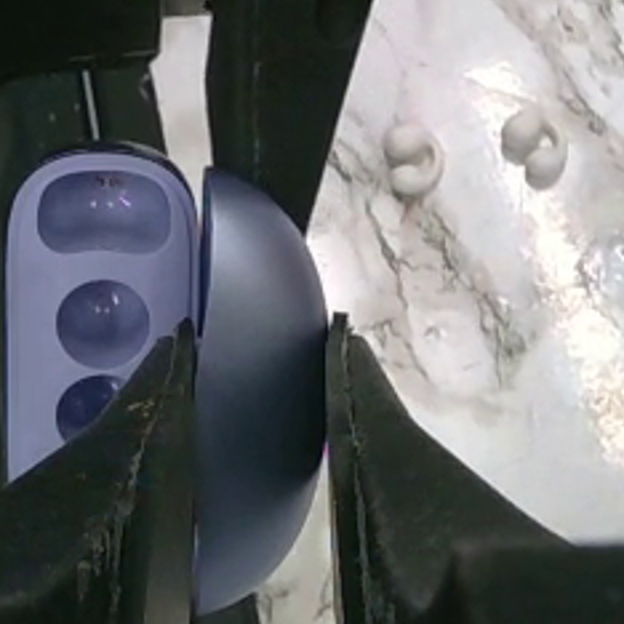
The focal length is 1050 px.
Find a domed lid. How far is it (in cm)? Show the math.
Pixel: (265, 454)
Edge pixels: (254, 589), (264, 194)
Size in the image = sqrt((264 - 254)^2 + (589 - 194)^2) = 395 px
Real size: about 5.4 cm
Depth = focal length * real size / size in the image = 1050 * 5.4 / 395 = 14.4 cm
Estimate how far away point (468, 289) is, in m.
0.40
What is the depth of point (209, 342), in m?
0.13
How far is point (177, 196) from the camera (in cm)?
14.9
